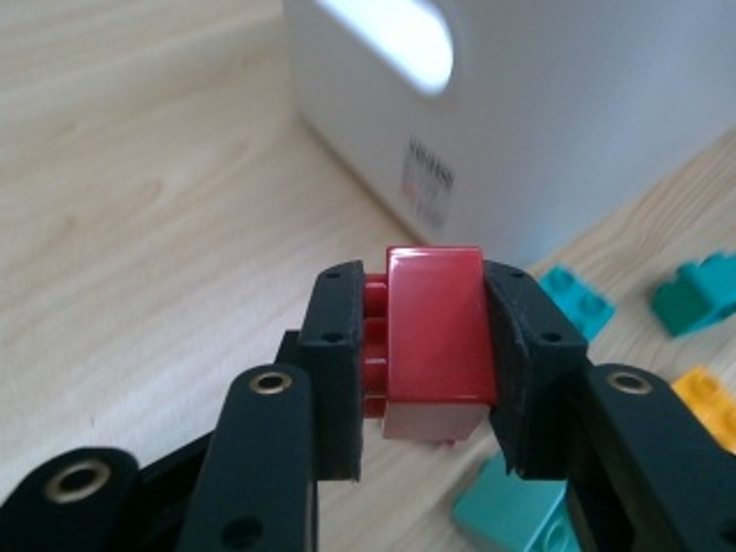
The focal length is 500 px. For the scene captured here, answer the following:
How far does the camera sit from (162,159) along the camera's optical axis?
257 millimetres

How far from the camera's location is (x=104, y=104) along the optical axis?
276 millimetres

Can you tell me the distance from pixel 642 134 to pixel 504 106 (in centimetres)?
6.4

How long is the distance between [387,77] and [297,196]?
0.088 m

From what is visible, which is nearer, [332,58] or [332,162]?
[332,58]

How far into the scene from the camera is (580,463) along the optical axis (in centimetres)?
7.2

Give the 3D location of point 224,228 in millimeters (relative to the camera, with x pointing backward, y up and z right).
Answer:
(-237, 22, -68)

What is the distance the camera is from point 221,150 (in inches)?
10.40

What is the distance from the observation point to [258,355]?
205 mm

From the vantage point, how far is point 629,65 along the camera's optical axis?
0.126m

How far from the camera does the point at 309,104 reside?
251mm

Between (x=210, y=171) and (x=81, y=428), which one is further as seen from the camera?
(x=210, y=171)

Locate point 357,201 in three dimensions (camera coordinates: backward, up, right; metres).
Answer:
(-0.253, 0.038, -0.005)

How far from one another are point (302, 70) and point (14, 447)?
0.195 m

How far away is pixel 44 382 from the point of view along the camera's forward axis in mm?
191

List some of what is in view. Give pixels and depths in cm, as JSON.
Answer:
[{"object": "red brick", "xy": [431, 339], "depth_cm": 9.5}]

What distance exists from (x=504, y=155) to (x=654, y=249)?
140 millimetres

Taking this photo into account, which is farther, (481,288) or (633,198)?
(633,198)
